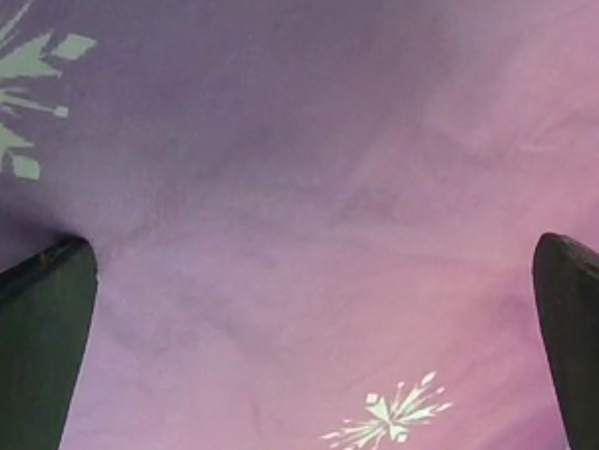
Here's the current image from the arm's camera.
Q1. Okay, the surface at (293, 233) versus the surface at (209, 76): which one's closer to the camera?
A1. The surface at (209, 76)

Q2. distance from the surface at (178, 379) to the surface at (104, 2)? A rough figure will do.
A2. About 10 centimeters

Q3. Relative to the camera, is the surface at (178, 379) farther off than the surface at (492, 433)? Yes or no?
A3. No

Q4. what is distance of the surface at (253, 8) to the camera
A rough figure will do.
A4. About 12 centimeters

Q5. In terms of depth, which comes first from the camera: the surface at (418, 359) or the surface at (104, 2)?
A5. The surface at (104, 2)

